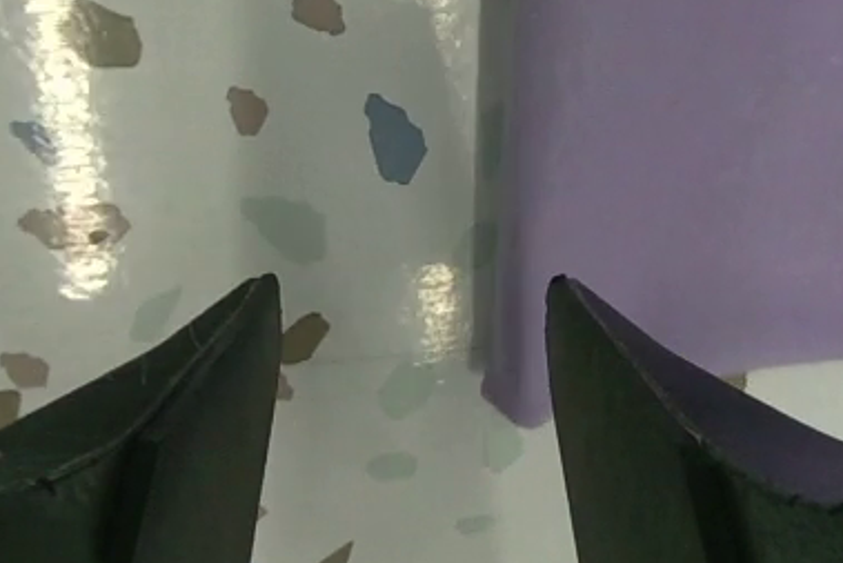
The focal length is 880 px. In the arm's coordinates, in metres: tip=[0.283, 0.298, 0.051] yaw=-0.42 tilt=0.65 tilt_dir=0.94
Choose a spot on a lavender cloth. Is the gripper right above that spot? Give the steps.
Lavender cloth: pixel (812, 110)
Going straight down, the gripper lands at: (383, 238)
Error right in the picture ≈ 0.096 m
Error up in the picture ≈ 0.025 m
Picture right, in the arm's axes = (cos(yaw), sin(yaw)) = (cos(-0.42), sin(-0.42)) = (0.913, -0.408)
Picture up, in the arm's axes = (-sin(yaw), cos(yaw)) = (0.408, 0.913)
Move = error right × picture right + error up × picture up = 0.096 × (0.913, -0.408) + 0.025 × (0.408, 0.913) = (0.098, -0.016) m
New position = tip + move = (0.283, 0.298) + (0.098, -0.016) = (0.381, 0.282) m
Distance to move = √(0.098² + (-0.016)²) = 0.099 m
Lined up (within 0.02 m)? 0.099 ≥ 0.02, so no
